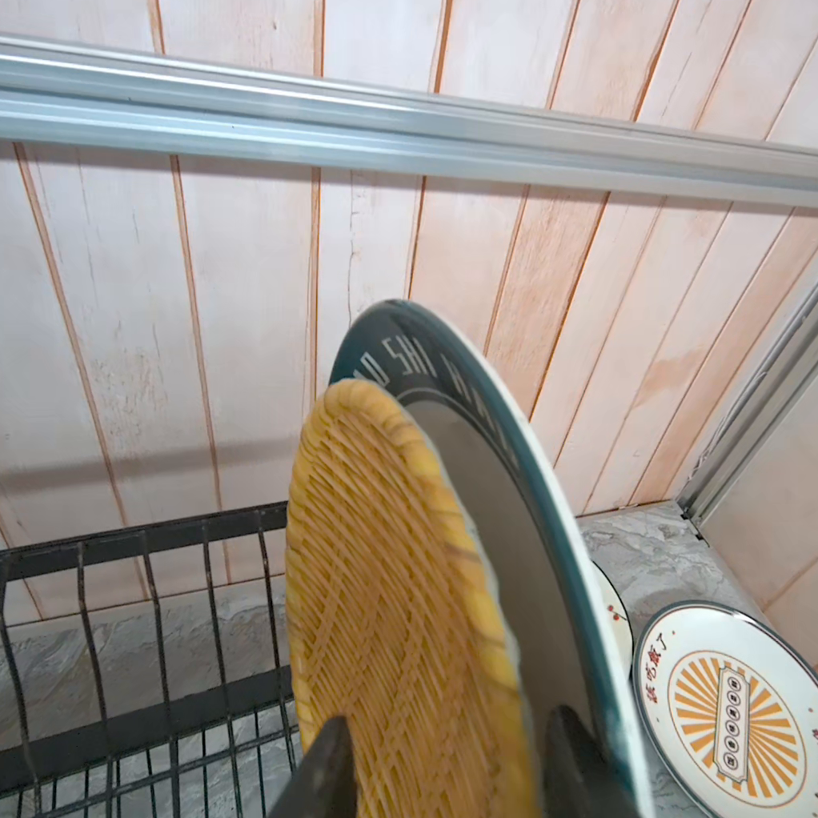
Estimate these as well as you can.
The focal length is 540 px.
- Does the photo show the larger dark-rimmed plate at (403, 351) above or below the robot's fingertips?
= above
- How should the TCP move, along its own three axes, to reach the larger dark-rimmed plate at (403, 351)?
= left 1.1 cm, up 3.9 cm, forward 8.2 cm
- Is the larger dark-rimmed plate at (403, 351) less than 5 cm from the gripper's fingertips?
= no
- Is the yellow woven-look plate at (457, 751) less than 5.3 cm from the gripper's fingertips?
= yes
